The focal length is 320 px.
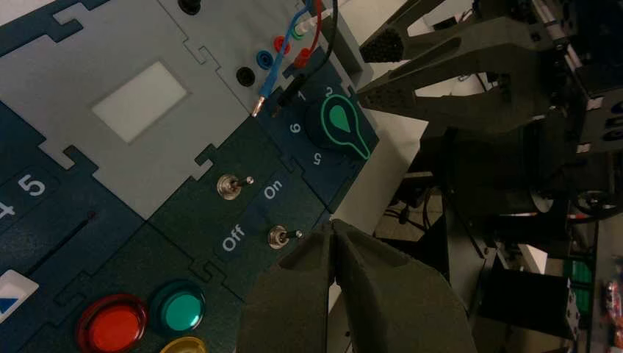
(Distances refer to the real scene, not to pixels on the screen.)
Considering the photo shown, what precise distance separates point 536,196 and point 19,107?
424 mm

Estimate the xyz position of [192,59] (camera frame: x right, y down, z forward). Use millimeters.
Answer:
(-76, -77, 203)

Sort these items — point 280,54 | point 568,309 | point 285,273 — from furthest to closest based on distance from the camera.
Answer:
point 568,309 > point 280,54 > point 285,273

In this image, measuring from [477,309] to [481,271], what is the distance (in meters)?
0.049

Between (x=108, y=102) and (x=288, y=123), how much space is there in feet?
0.398

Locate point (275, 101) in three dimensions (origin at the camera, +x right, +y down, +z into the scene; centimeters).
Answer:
(-2.7, -6.0, 24.4)

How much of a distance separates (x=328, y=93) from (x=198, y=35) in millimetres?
117

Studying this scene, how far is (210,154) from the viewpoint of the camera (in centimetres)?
20.8

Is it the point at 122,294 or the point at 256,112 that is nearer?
the point at 122,294

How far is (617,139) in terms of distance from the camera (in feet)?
0.400

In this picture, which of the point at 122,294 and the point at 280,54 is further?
the point at 280,54

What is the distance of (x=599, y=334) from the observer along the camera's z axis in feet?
6.270

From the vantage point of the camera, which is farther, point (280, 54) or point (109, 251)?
point (280, 54)

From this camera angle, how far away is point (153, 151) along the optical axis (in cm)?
18.6

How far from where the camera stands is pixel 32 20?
0.503ft

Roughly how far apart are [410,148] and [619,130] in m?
0.386

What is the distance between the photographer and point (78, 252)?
160 mm

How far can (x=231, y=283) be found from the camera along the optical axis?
0.213 m

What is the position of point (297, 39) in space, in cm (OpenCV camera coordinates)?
(-1.1, -11.4, 26.0)

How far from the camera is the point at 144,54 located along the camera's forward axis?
0.185 meters

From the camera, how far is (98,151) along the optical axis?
0.552 feet

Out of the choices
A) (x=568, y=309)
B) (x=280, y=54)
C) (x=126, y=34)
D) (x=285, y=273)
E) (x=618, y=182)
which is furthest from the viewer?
(x=568, y=309)

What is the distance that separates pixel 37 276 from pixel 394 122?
1.444ft
